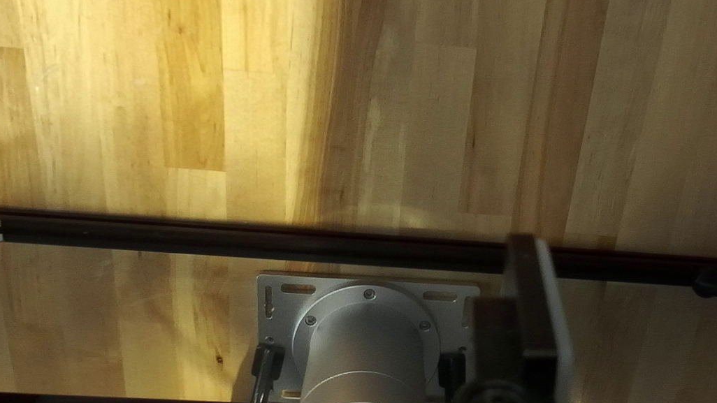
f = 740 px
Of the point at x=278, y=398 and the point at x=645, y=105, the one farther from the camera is the point at x=278, y=398.
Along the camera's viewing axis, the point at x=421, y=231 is 60.5 centimeters out.
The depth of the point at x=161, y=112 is 58.0 centimeters.
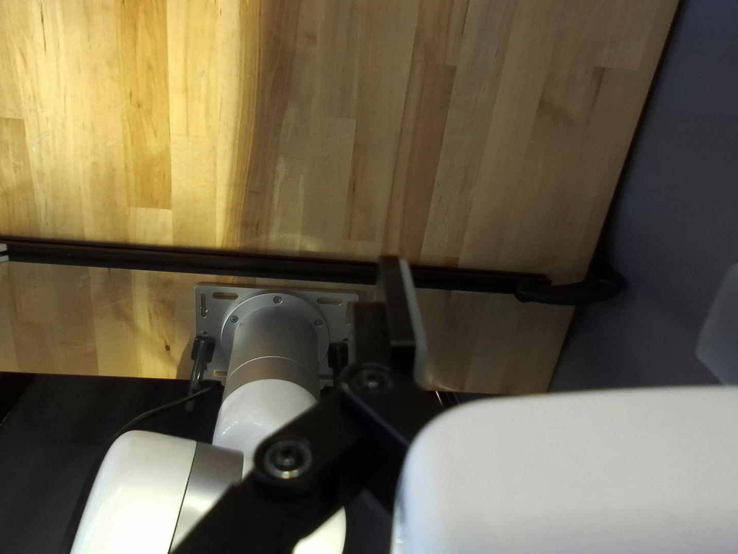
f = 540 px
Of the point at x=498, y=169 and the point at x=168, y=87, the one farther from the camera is the point at x=498, y=169.
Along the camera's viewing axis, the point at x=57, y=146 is 51.9 centimeters out.
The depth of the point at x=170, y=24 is 49.0 centimeters.
